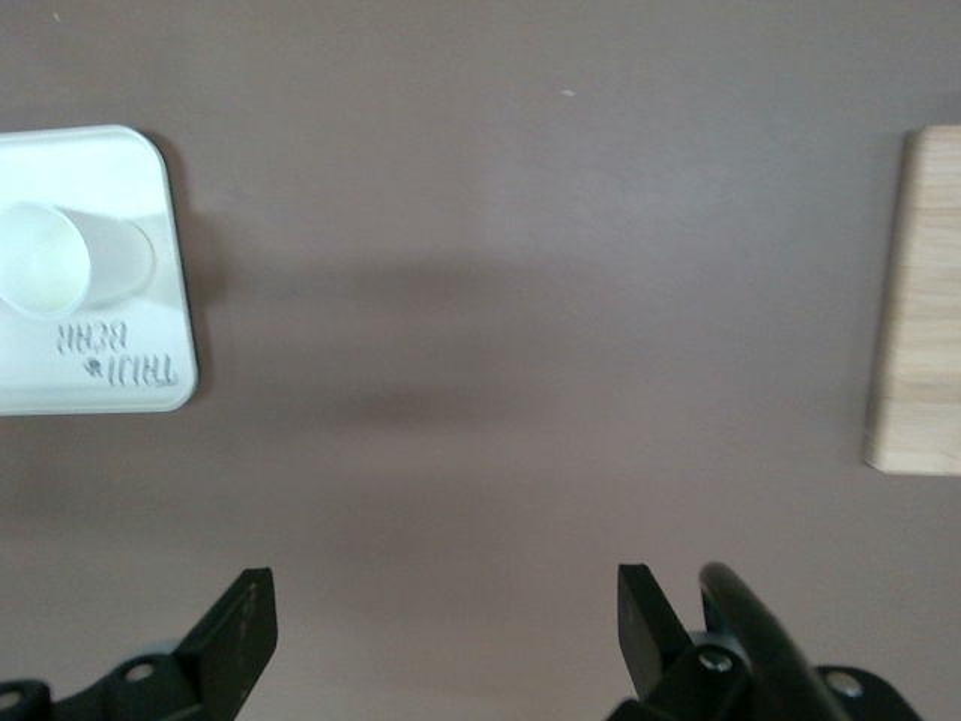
The wooden cutting board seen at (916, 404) — depth? Use inches. Roughly is fine. Number only. -> 16
What depth does the camera see the cup at? Use inches. Roughly is fine. Number only. -> 16
which direction should the robot hand go, and how much, to face the wooden cutting board straight on
Use inches. Roughly is fine. Number only. Count right and up as positive. -> [13, 0]
Do we move right or left to line up with the cup? -> left
